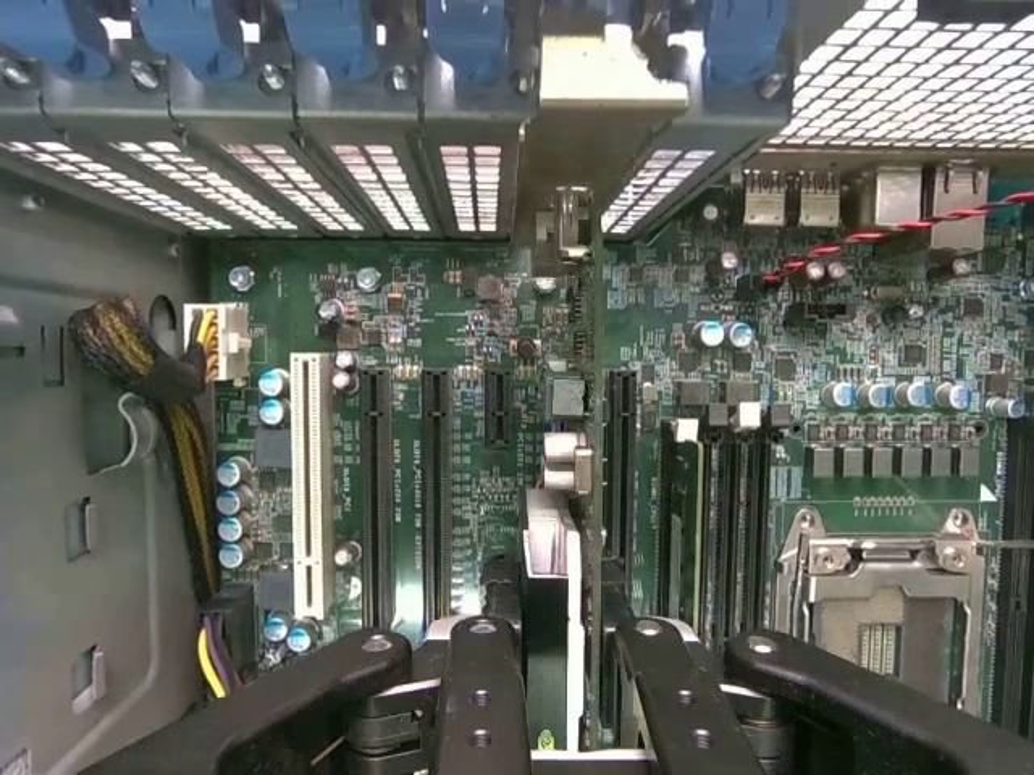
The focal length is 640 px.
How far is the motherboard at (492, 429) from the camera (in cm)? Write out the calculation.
Real size ~ 27.4 cm
Opposite edges: (216, 412), (1004, 463)
Size in pixels = sqrt((1004 - 216)**2 + (463 - 412)**2) = 790 px
Distance from the camera = focal length * real size / size in pixels = 640 * 27.4 / 790 = 22.2 cm
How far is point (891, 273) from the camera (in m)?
0.218
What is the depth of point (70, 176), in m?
0.135
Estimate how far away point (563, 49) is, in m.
0.101
